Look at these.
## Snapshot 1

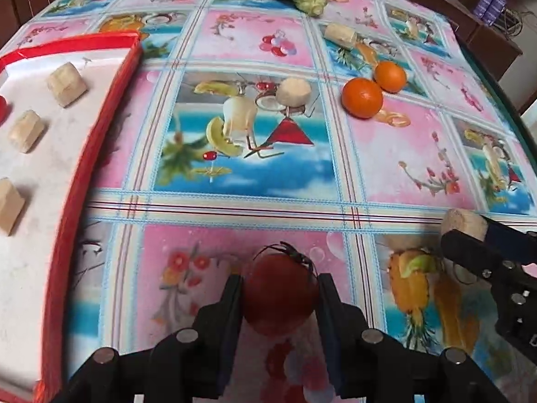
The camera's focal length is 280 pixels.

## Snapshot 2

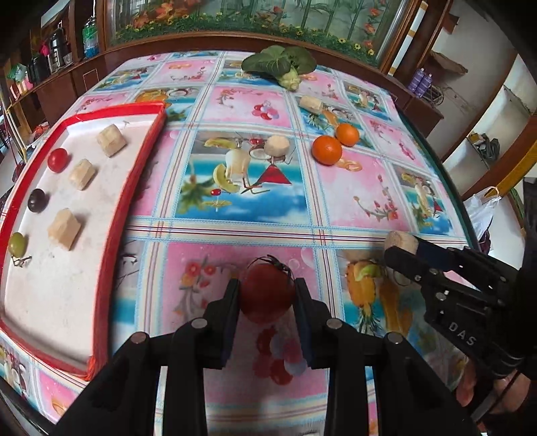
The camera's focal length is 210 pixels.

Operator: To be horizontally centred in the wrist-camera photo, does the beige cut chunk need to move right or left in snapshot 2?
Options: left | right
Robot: right
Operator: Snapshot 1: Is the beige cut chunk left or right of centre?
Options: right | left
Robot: left
